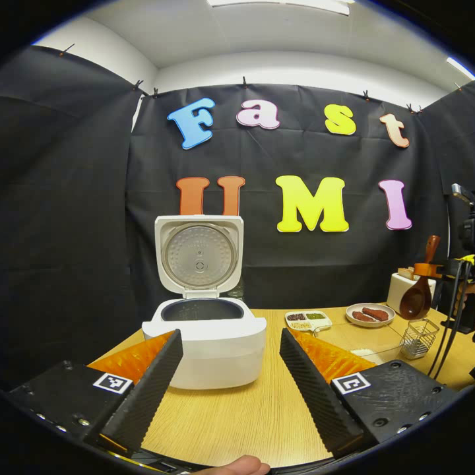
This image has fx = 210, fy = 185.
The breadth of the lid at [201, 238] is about 0.224 m.
